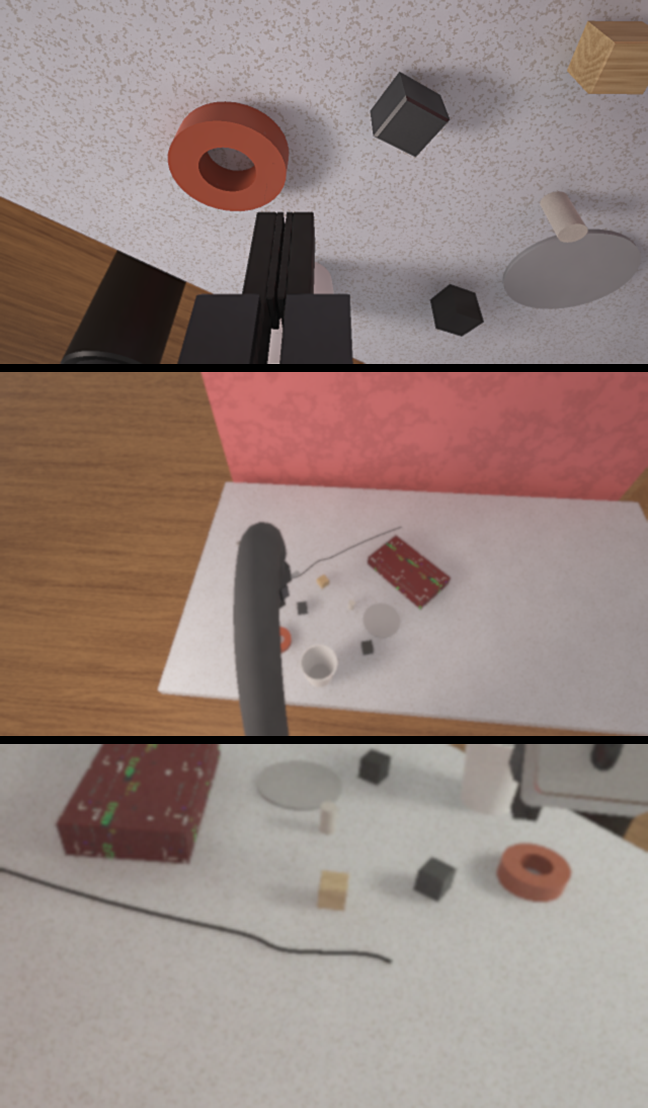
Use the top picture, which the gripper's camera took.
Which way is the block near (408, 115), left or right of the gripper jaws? right
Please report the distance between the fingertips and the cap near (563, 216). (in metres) 0.183
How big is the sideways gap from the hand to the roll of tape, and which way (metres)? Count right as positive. -0.031
